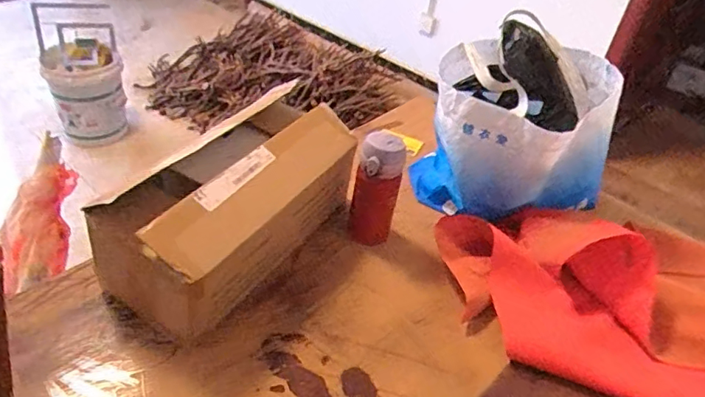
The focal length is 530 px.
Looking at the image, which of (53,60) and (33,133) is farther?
(33,133)

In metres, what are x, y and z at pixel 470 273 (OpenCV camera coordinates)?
(0.167, 0.105, 0.744)

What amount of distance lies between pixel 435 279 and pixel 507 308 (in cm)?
10.6

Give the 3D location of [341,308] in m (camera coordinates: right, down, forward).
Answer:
(-0.015, 0.145, 0.699)

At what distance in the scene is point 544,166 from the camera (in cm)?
75.0

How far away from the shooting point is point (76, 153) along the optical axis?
230.2 centimetres

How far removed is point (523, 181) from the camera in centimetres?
78.0

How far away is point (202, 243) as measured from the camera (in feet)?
1.900

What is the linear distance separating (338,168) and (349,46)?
85.56 inches

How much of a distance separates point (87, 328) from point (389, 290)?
38.2 cm

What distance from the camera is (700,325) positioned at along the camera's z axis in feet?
2.275

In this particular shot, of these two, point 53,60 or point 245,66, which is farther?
point 245,66

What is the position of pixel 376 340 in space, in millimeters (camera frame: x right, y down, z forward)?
(30, 179, 667)

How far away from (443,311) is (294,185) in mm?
261

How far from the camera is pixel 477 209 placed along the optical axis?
2.811 ft

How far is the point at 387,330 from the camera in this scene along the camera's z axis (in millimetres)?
680

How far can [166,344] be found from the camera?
0.630m

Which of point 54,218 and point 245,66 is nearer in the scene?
point 54,218

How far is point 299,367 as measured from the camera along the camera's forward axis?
24.79 inches

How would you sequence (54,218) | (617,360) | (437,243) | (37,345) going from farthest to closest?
(54,218)
(437,243)
(617,360)
(37,345)

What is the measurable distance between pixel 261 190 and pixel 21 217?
2.752 feet

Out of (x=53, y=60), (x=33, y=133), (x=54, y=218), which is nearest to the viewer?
(x=54, y=218)

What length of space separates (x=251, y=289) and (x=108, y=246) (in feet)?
0.584
